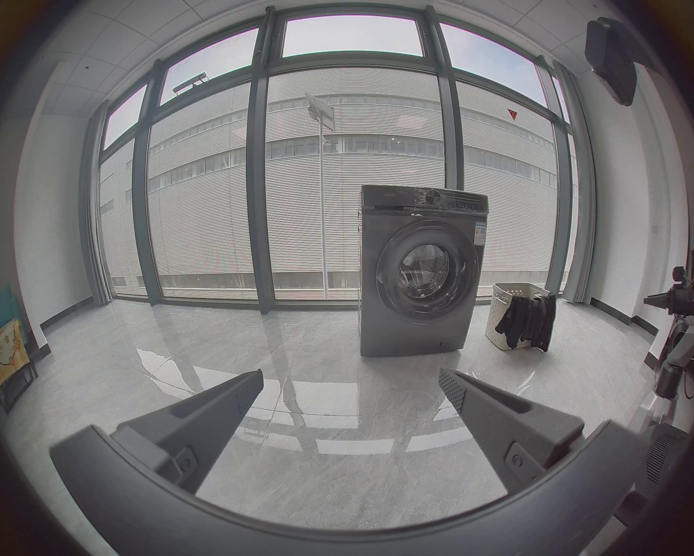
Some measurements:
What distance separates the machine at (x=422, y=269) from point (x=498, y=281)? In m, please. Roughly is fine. Going straight from the machine at (x=422, y=269) to point (x=498, y=281) covers 1.27 metres.
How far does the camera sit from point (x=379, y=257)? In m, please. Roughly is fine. Seen from the camera, point (x=379, y=257) lies at a depth of 0.76 metres.
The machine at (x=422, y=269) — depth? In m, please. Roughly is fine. The distance from the camera to the machine at (x=422, y=269) is 0.85 metres.
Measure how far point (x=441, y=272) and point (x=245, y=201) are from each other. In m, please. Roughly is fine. Point (x=441, y=272) and point (x=245, y=201) sit about 1.46 metres from each other.
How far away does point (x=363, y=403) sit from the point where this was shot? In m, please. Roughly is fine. The camera is separated from point (x=363, y=403) by 0.67 metres.
